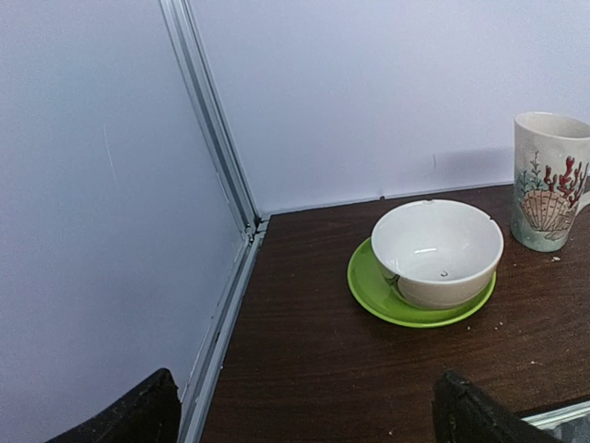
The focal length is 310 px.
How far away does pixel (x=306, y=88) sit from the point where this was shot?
Close to 16.2in.
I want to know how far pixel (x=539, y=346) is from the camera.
Approximately 7.8in.
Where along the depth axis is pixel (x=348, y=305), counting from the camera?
About 11.9in.
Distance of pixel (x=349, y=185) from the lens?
I'd estimate 19.1in.
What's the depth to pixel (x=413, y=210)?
Maybe 11.7in.
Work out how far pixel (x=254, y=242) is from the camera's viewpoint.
Pixel (x=254, y=242) sits about 17.9in away.
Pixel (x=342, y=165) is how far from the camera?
18.5in.
